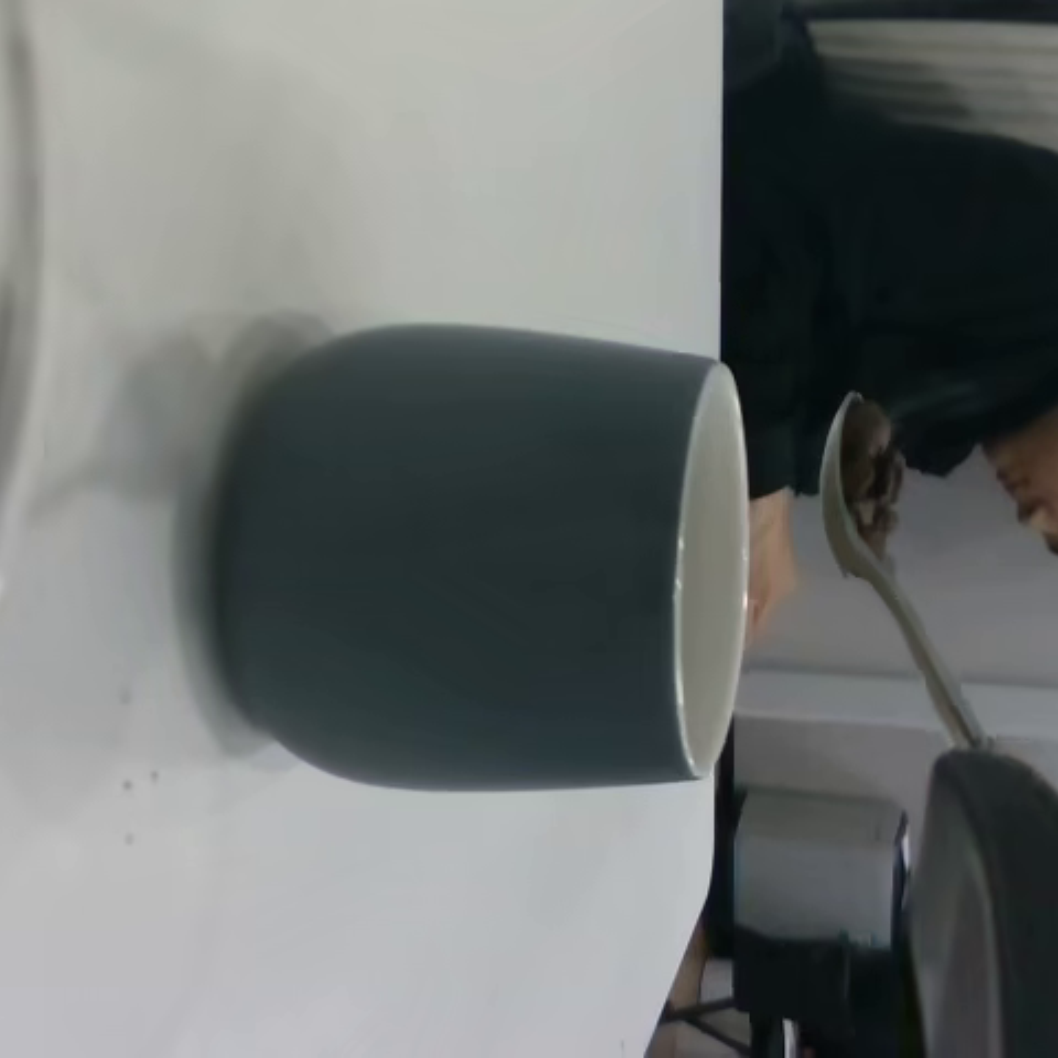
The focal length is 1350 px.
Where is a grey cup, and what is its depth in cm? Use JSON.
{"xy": [472, 552], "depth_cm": 22.8}
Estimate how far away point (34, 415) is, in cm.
20.2
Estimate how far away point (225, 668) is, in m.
0.257
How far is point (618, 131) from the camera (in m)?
0.517
